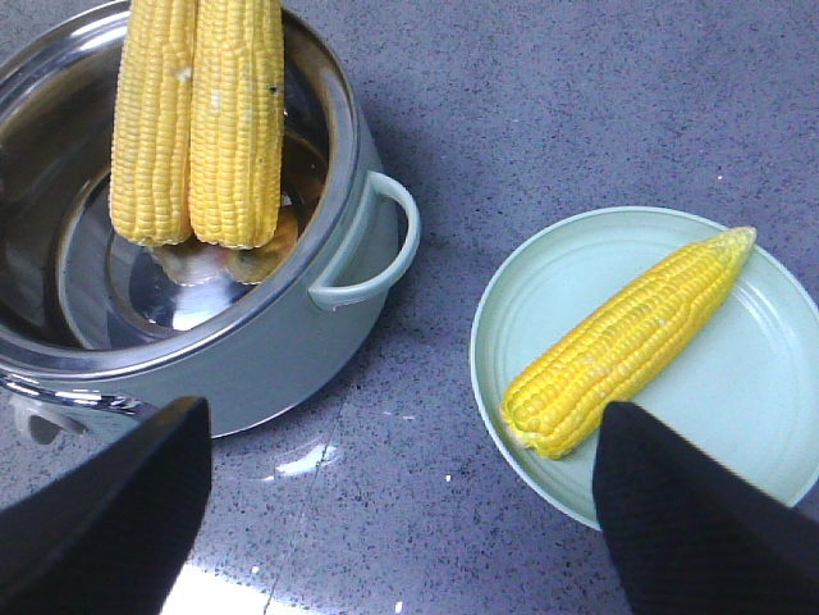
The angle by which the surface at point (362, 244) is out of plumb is 2°.
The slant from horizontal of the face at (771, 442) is 28°.
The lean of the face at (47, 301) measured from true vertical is 9°.
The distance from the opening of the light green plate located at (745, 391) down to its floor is 19 mm.
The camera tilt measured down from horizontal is 65°.
